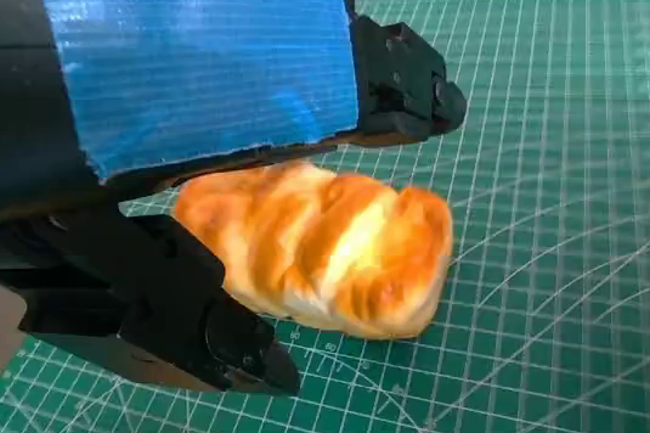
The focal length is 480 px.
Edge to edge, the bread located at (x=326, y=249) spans 5.6 cm.
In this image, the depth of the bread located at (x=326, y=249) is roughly 15.5 cm.
